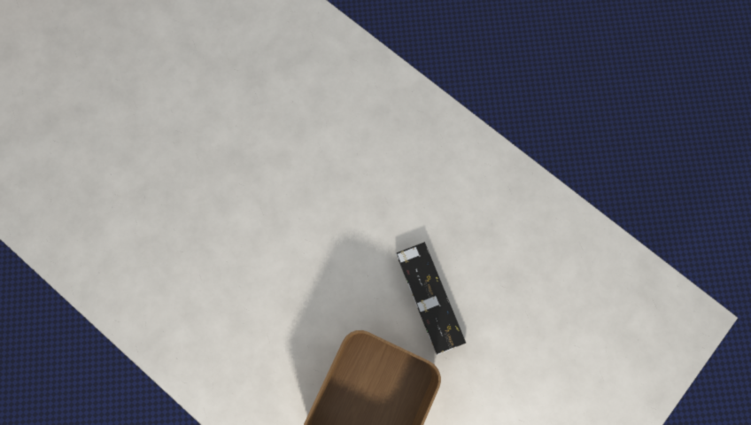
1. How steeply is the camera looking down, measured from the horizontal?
78 deg.
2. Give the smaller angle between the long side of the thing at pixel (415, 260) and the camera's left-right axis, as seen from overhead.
69 deg.
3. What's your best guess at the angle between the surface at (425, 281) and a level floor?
0 deg.
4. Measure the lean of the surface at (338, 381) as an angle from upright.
90 deg.
